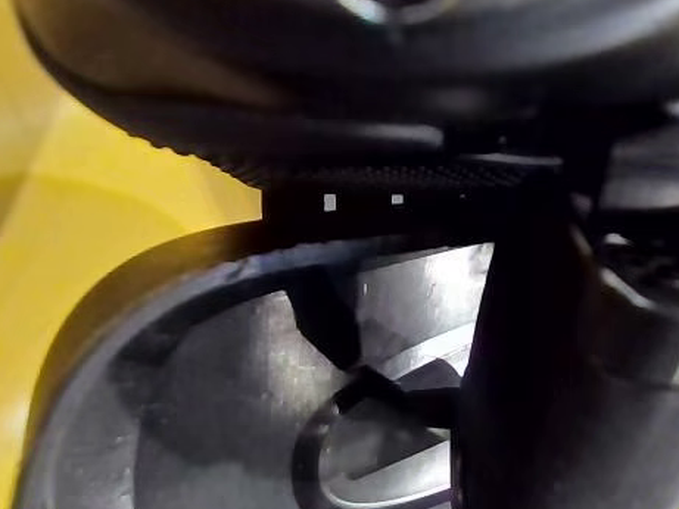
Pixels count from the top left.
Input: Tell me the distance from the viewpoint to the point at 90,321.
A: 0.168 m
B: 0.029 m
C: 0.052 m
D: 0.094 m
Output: D
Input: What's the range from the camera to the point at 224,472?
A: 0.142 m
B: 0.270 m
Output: A
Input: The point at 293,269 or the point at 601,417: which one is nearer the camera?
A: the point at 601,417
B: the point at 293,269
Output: A
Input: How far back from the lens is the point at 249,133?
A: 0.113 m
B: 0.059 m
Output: B
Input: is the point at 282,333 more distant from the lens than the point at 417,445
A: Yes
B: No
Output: B
